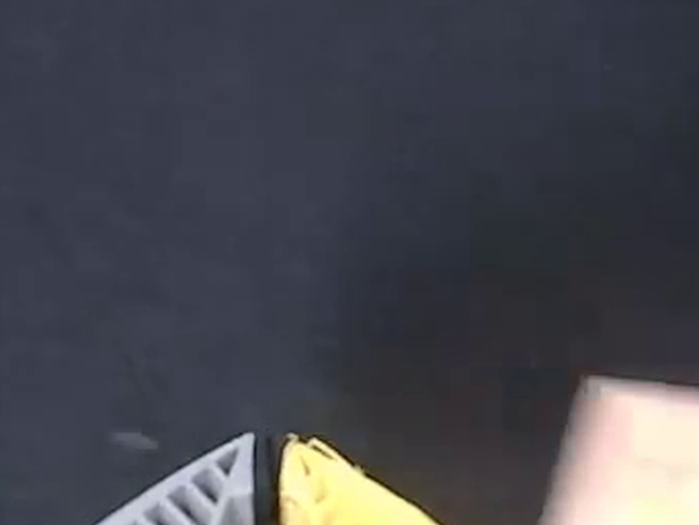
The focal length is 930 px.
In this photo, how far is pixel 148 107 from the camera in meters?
0.129

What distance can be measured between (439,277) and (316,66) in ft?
0.114

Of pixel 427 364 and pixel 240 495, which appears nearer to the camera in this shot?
pixel 240 495

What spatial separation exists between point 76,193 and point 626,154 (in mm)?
78

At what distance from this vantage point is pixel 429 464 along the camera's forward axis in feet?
0.466

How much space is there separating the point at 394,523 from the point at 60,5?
80mm

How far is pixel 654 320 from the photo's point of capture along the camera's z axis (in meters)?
0.141

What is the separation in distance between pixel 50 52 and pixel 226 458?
0.195 ft

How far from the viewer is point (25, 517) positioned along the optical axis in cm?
13.9

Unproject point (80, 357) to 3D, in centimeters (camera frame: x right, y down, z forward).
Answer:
(-3.9, 1.4, 13.5)

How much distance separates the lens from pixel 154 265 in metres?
0.133

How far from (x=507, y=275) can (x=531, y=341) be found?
0.036 feet

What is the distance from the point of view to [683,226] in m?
0.138

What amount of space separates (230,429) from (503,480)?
0.141ft

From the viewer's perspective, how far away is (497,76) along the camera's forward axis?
13.2cm

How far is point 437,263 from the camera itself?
136 millimetres

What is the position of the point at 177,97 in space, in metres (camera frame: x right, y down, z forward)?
(-0.024, -0.023, 0.129)

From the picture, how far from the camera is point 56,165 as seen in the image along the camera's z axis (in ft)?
0.424

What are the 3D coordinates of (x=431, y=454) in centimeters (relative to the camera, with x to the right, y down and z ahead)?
(1.3, 2.9, 14.2)

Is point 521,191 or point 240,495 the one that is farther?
point 521,191
